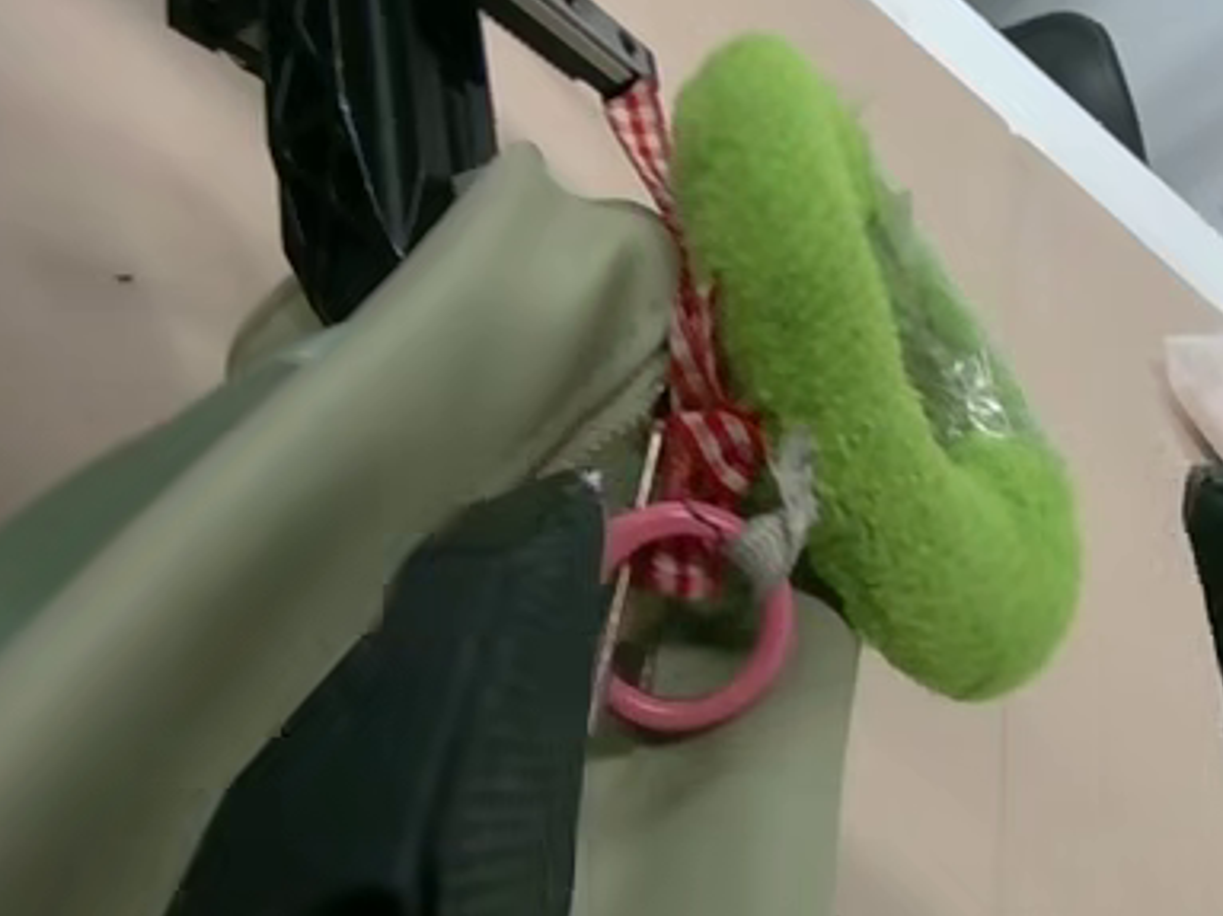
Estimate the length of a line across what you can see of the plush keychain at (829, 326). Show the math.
Physical size ≈ 7.3 cm
Edges: (690, 83), (1029, 676)
Size in the image = √((1029 - 690)² + (676 - 83)²) = 683 px
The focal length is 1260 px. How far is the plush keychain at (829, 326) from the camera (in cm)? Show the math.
Distance from the camera = focal length · physical size / size in the image = 1260 · 7.3 / 683 = 13.5 cm
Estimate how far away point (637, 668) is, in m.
0.123
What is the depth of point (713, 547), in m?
0.124
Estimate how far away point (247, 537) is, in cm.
10.7
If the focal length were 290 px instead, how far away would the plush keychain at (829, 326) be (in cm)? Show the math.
Distance from the camera = focal length · physical size / size in the image = 290 · 7.3 / 683 = 3.1 cm
